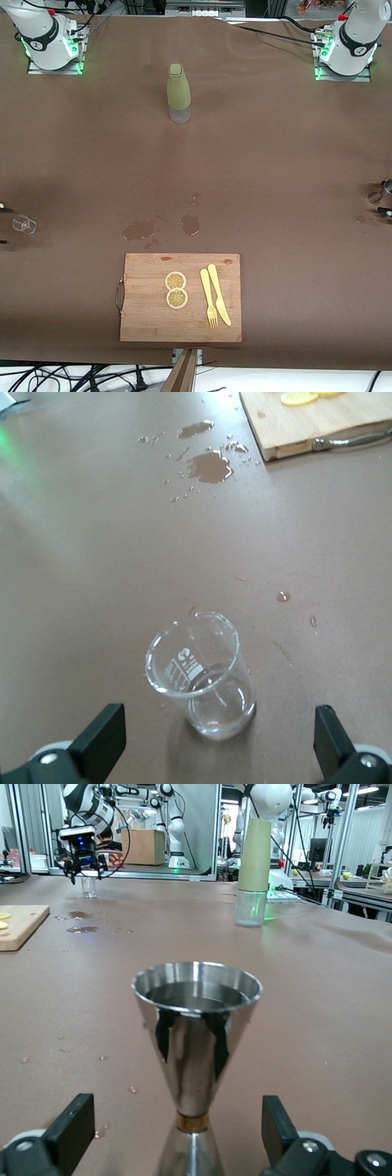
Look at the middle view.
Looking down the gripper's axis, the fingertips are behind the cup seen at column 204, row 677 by 48 millimetres.
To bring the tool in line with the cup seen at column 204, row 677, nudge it left.
